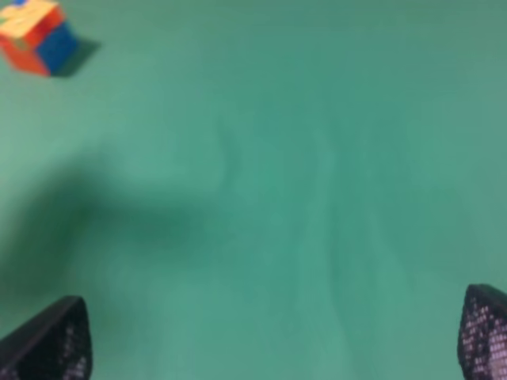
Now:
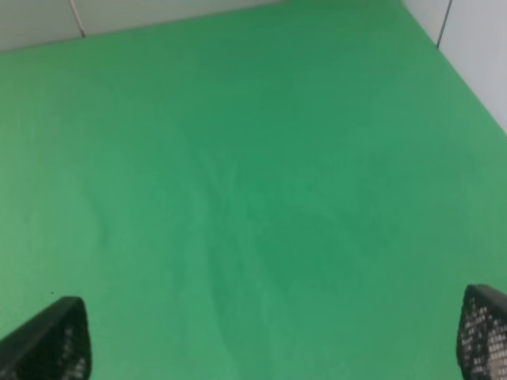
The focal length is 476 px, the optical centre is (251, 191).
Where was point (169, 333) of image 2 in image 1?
[287, 277]
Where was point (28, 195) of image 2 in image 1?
[170, 117]
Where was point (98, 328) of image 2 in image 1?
[221, 257]
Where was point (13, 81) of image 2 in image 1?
[166, 0]
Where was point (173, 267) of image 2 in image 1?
[298, 211]
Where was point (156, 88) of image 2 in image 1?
[304, 18]
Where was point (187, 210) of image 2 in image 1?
[320, 155]
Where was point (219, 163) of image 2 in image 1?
[362, 108]
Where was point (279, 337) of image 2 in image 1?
[402, 306]
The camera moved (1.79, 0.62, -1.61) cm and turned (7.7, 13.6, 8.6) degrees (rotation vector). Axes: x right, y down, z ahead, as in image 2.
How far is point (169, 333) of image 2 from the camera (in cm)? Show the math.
Same point in image 1: (287, 277)
Lens distortion: small
Corrected for the turn = (287, 277) rotated by (-7.7, -13.6, -8.6) degrees = (191, 348)
Parallax in x = 191 − 169 = 22 px
Pixels from centre = 191 − 251 = -60 px
Depth = (focal length × move right − pixels from centre × move ahead) ÷ parallax = (476 × 1.79 − (-60) × (-1.61)) ÷ 22 = (852.04 − 96.6) ÷ 22 = 755.44 ÷ 22 = 34.3 cm
